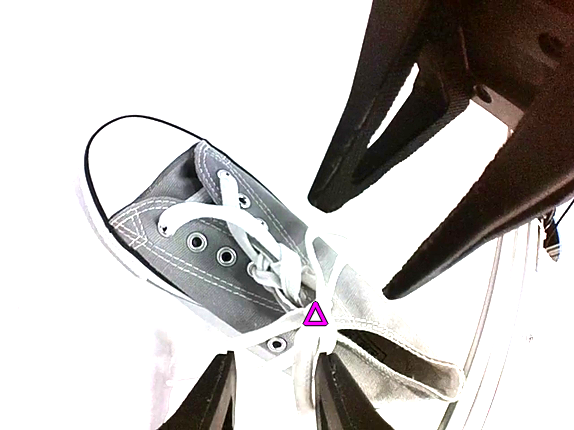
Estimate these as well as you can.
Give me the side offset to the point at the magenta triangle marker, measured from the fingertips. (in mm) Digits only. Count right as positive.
14
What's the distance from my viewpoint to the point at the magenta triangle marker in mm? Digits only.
113
